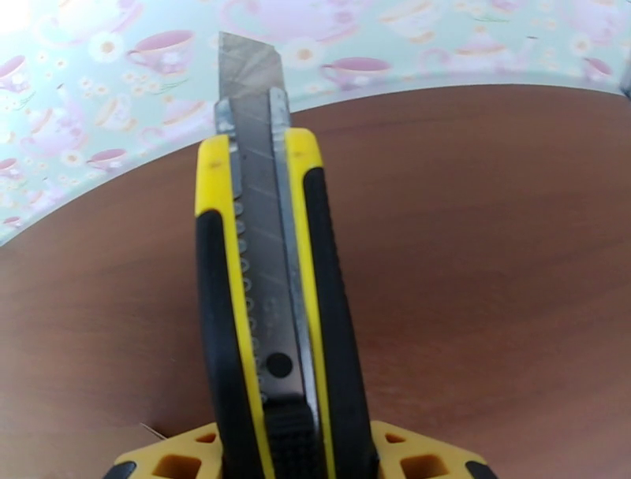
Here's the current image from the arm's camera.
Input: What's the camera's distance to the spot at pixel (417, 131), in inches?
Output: 9.4
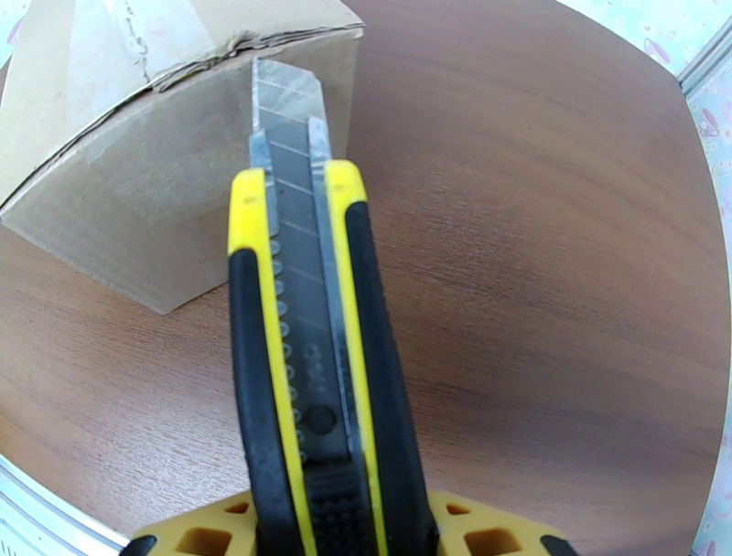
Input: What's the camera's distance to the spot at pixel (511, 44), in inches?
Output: 11.8
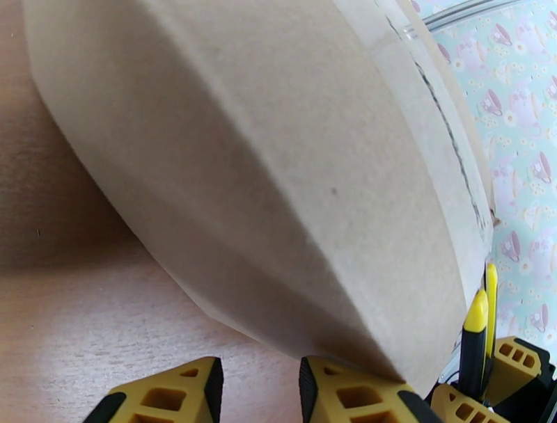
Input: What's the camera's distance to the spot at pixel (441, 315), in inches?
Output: 2.8
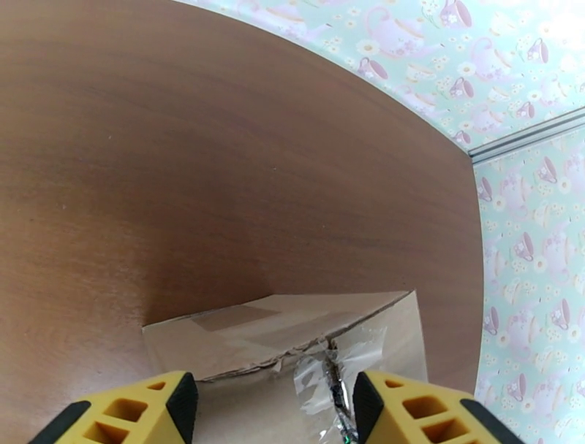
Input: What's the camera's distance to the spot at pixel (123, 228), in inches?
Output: 9.3
